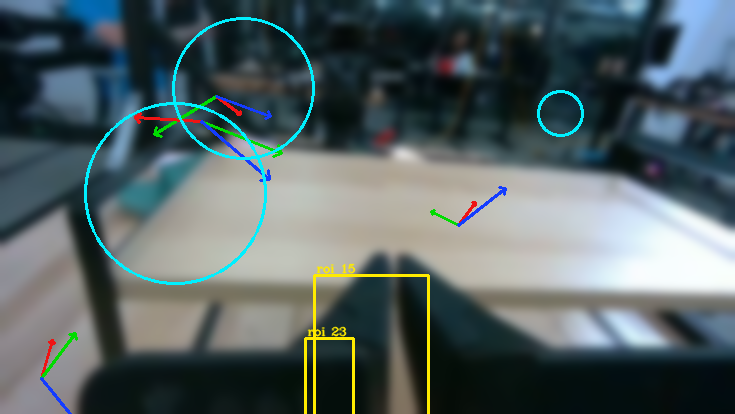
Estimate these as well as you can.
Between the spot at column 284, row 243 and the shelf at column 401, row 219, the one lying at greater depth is the shelf at column 401, row 219.
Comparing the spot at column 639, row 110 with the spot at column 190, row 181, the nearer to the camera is the spot at column 190, row 181.
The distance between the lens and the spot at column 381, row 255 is 11 centimetres.
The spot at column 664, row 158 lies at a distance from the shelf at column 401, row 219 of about 361 centimetres.
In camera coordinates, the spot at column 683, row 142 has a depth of 304 centimetres.
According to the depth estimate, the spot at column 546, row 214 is 26 centimetres from the camera.
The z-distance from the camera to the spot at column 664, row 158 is 294 centimetres.
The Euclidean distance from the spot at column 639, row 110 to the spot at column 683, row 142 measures 53 centimetres.
